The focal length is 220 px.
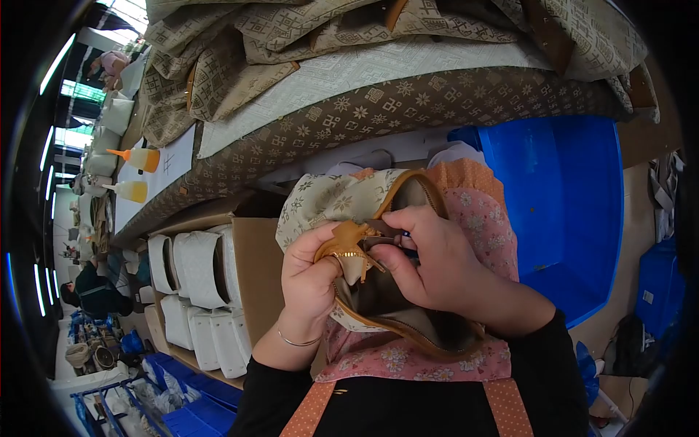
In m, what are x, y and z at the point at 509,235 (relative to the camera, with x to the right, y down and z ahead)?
(0.301, 0.025, 0.353)

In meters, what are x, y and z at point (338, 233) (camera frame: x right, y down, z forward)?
(-0.010, 0.008, 0.168)

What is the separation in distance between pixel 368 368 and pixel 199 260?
64.9cm

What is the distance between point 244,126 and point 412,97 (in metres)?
0.285

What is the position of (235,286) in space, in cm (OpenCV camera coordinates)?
(-35.7, 19.4, 59.6)

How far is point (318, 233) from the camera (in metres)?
0.194

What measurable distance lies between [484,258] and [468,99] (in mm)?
266

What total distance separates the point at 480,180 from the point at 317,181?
11.62 inches

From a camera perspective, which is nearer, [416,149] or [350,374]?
[350,374]

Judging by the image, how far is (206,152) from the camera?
14.38 inches

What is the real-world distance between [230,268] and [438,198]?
0.620 metres

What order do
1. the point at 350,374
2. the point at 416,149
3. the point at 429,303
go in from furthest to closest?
the point at 416,149 → the point at 350,374 → the point at 429,303

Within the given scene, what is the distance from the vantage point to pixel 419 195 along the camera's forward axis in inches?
9.78

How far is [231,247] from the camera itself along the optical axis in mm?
603

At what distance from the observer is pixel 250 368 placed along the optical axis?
274mm

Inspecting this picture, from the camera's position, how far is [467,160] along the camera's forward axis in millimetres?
368

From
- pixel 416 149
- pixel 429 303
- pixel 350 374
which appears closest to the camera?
pixel 429 303

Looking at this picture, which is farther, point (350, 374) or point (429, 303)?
point (350, 374)

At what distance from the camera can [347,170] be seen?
492mm

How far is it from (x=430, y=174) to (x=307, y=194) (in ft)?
0.960

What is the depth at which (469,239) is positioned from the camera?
358 mm

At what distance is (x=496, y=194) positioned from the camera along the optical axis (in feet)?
1.182
